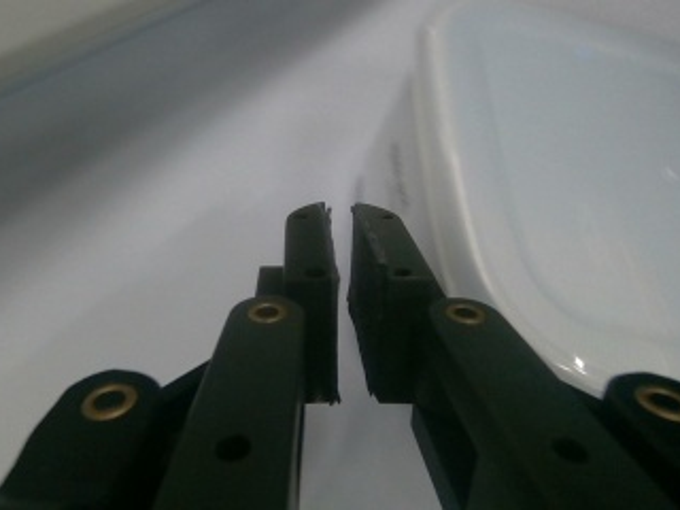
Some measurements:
Query: Need the closer of point column 37, row 181 and point column 343, row 43 to the camera.
Result: Point column 37, row 181.
Query: For the tub @ column 604, row 202 and point column 574, row 294, which is farther from the camera?
Result: The tub @ column 604, row 202.
Query: Point column 270, row 423 is less than 13 cm from camera, true?
Result: Yes.
Query: Which is nearest the camera out of point column 179, row 166 and point column 409, row 124?
Result: Point column 179, row 166.
